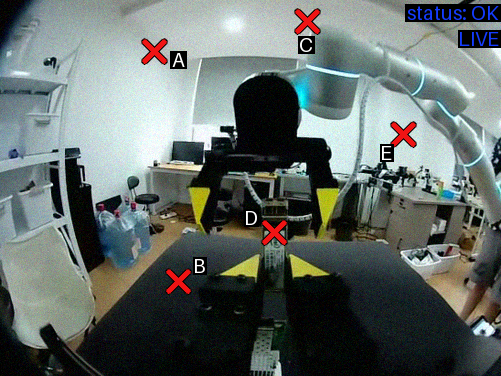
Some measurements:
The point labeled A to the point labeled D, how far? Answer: 304 cm.
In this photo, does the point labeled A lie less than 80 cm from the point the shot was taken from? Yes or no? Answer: No.
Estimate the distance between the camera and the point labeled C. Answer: 149 cm.
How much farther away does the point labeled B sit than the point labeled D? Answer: 25 cm.
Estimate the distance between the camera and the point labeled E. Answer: 235 cm.
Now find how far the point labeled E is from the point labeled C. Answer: 235 cm.
